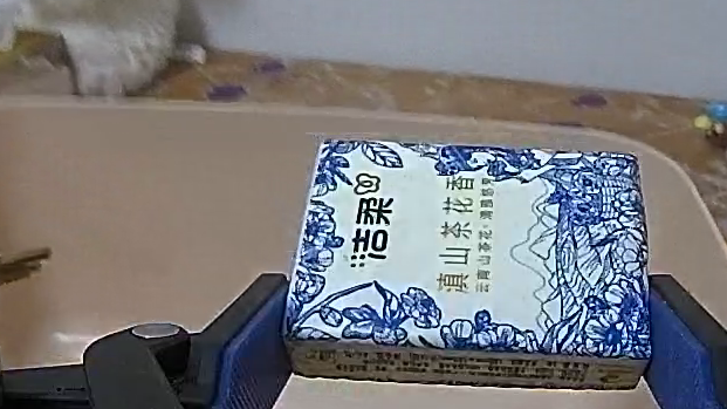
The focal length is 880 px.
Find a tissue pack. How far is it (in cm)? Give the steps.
Pixel: (470, 260)
Endpoints: (294, 256), (649, 275)
Span in the image = √((649 − 294)² + (275 − 256)²) = 356 px
True span ≈ 5.6 cm
Distance = focal length × true span ÷ span in the image = 880 × 5.6 ÷ 356 = 13.8 cm
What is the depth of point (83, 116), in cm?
33.1
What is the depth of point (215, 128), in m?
0.33
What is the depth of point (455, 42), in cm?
68.0
